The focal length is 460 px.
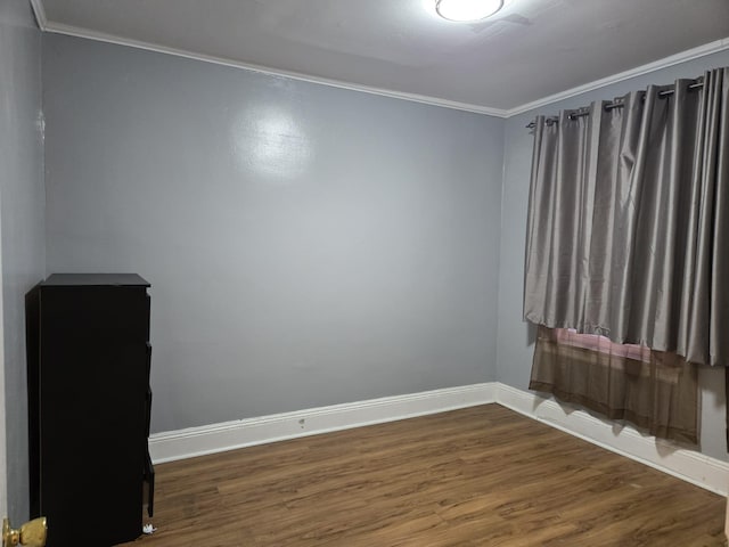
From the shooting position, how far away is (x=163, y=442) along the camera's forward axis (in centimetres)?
285

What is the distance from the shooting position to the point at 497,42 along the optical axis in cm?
257

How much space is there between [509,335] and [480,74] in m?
2.13

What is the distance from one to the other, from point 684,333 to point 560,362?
0.97 metres

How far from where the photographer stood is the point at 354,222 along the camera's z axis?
3.40m

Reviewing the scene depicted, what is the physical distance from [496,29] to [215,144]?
1.77 m

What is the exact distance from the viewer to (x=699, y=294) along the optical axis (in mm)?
2498

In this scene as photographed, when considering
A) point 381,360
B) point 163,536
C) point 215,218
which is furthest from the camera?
point 381,360

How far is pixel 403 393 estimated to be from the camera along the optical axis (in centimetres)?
368

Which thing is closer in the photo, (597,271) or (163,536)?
(163,536)

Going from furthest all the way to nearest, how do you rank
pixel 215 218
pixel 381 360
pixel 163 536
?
pixel 381 360
pixel 215 218
pixel 163 536

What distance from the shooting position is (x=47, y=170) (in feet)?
8.21

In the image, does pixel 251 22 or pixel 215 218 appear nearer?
pixel 251 22

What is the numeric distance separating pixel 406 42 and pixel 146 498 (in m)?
2.83

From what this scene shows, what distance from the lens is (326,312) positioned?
10.9 feet

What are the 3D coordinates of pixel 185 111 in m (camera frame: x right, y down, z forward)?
(-1.10, -1.00, 2.83)

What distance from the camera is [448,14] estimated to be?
218 cm

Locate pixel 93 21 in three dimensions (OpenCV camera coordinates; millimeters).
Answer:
(-1421, -1325, 2418)

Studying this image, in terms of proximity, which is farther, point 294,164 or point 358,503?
point 294,164

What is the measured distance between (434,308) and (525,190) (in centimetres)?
123

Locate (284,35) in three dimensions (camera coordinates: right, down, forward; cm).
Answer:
(-44, -131, 254)

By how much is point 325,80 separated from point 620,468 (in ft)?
10.4

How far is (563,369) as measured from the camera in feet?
11.2
